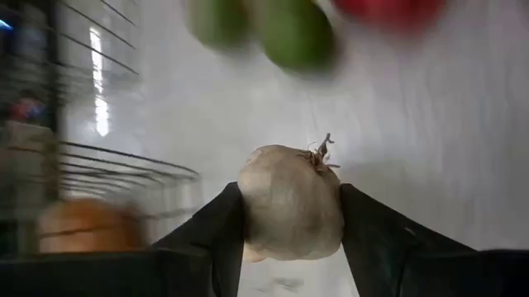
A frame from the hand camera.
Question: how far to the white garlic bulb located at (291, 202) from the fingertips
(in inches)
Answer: 0.7 inches away.

